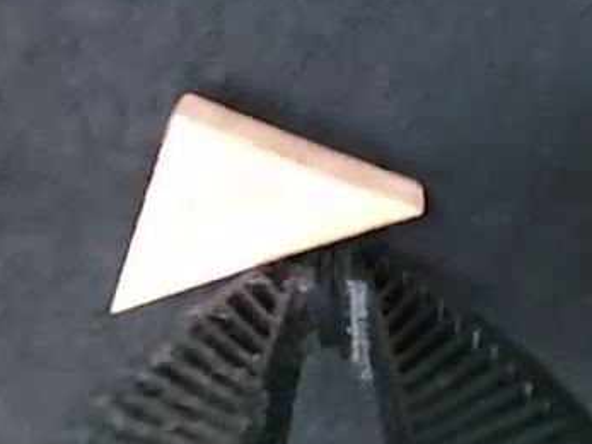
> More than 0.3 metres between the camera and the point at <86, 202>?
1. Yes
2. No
2
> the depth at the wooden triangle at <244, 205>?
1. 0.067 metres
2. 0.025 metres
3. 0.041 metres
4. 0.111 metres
4
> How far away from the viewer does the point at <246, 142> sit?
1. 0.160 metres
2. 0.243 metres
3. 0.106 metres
3
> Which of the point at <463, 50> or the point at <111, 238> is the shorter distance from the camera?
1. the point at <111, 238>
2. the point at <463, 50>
2
